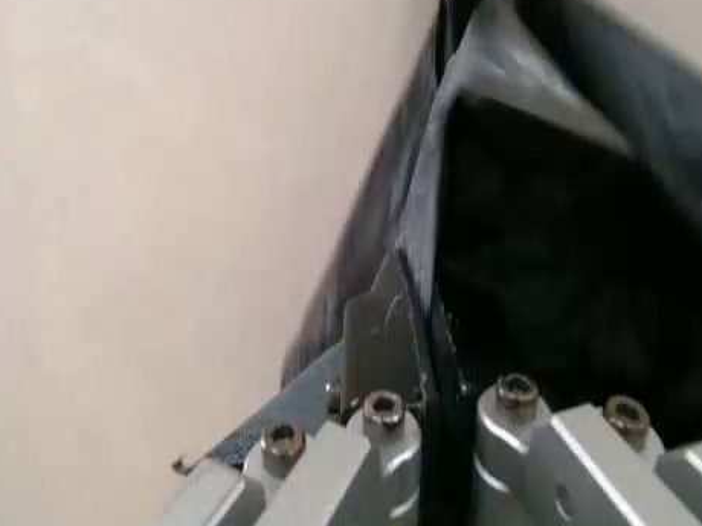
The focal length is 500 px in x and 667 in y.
camera-to-spot at pixel [115, 342] distance: 0.36 meters.
the spot at pixel [345, 54] distance from lens: 0.29 meters.
viewer distance to the spot at pixel [432, 28]: 0.27 meters.
estimated 3D distance, the spot at pixel [23, 398] to the spot at pixel [345, 54]: 0.35 meters.
